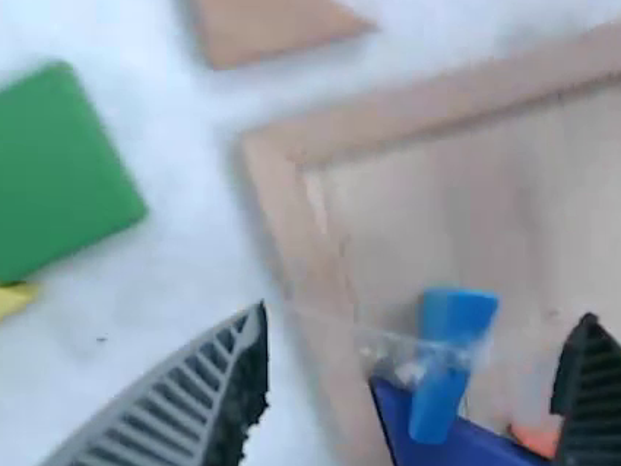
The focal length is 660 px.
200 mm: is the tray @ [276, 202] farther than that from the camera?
no
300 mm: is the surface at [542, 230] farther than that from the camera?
no
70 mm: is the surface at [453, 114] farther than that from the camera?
yes
